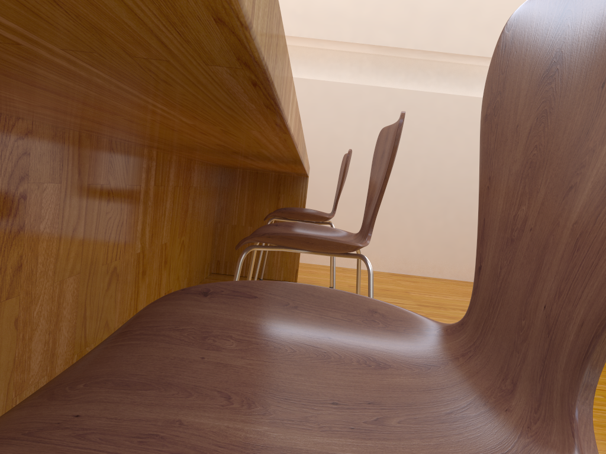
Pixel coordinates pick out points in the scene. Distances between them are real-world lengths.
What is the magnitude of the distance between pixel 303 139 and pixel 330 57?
106 inches

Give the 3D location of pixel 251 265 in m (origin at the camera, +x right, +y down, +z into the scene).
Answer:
(-0.15, 0.11, 1.48)

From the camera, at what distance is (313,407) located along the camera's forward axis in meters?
0.33

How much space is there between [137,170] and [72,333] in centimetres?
49

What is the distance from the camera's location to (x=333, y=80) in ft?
11.9

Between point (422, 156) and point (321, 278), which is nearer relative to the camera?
point (321, 278)

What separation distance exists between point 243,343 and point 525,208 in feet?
0.79

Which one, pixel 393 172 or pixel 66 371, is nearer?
pixel 66 371

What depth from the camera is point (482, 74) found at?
142 inches

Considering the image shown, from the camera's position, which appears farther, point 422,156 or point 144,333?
point 422,156

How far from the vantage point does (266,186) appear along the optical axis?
2.71 metres

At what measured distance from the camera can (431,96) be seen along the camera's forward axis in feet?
11.2

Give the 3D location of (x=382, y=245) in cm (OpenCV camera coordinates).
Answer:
(53, 12, 349)

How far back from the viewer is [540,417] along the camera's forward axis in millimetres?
273

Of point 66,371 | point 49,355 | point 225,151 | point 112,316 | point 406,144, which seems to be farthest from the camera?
point 406,144

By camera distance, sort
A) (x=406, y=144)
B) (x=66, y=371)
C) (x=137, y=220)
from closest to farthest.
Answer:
(x=66, y=371)
(x=137, y=220)
(x=406, y=144)

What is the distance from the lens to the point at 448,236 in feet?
11.4

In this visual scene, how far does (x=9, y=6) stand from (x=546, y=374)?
1.03 ft

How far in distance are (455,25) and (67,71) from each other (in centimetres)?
344

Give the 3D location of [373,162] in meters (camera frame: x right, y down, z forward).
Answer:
(0.20, -0.18, 1.46)

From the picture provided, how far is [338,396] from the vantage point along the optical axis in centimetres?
35

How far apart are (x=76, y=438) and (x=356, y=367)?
22 centimetres

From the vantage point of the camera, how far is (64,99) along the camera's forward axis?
0.53 metres
